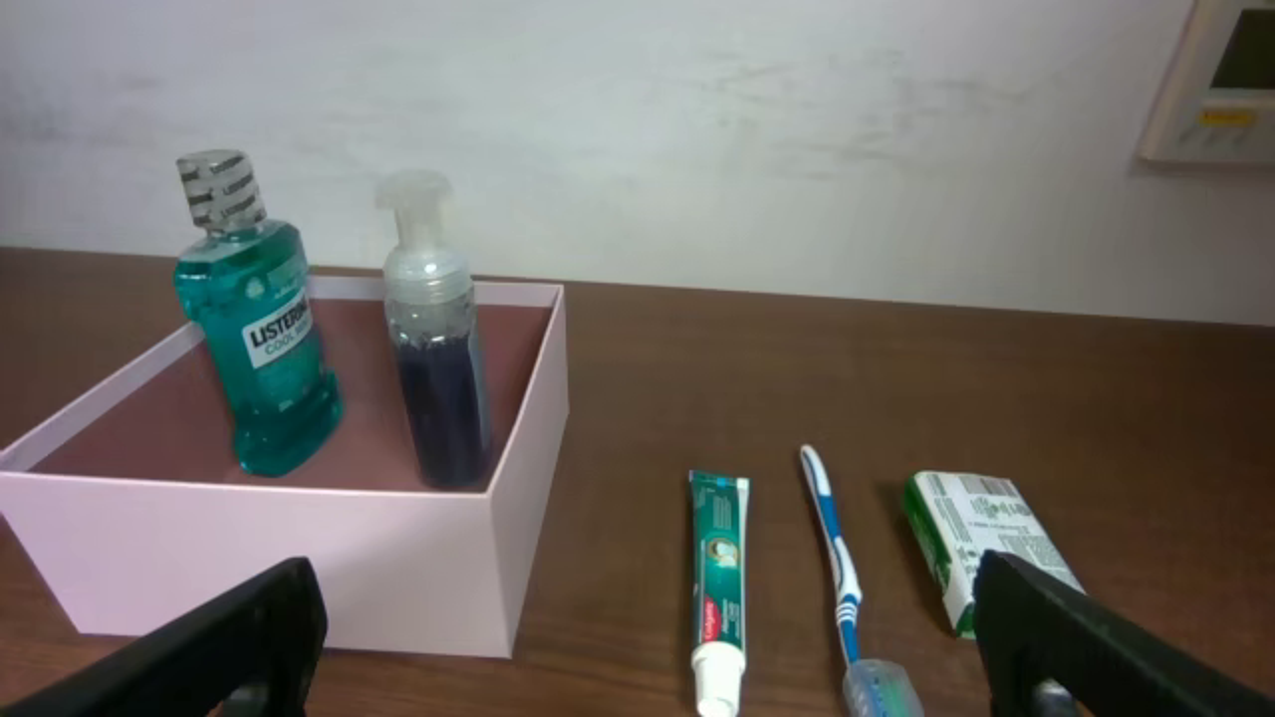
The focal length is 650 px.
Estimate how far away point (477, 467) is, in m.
0.371
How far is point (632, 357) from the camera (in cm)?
51.1
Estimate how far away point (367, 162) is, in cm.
61.4
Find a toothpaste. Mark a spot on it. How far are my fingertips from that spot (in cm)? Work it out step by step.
Where the fingertips would meet: at (630, 594), depth ≈ 9.5 cm
Toothpaste: at (720, 494), depth ≈ 35.3 cm
Forward = object depth − fingertip depth = 35.3 − 9.5 = 25.8 cm
Right of the fingertips ≈ 4.8 cm
Down from the fingertips ≈ 4.1 cm
Straight-line distance = √(forward² + right² + down²) = √(25.8² + 4.8² + 4.1²) = 26.6 cm
